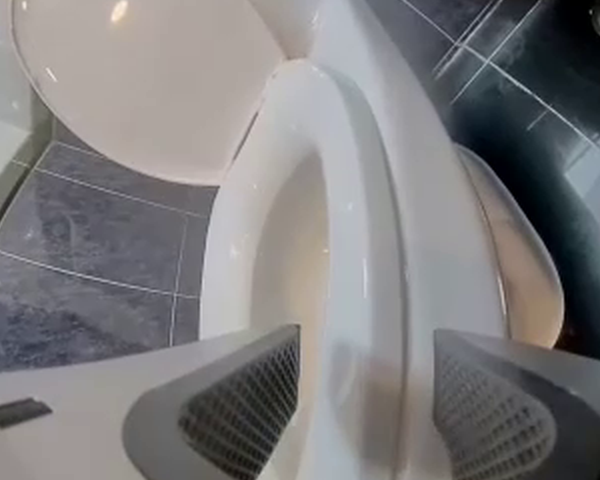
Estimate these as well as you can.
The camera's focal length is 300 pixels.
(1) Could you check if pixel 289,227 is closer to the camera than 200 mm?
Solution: no
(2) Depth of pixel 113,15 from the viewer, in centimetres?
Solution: about 31.3 cm
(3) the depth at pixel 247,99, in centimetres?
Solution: about 37.8 cm
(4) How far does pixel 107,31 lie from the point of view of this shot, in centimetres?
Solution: about 33.1 cm
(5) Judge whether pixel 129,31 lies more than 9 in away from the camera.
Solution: yes
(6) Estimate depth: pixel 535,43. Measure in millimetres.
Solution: about 378 mm
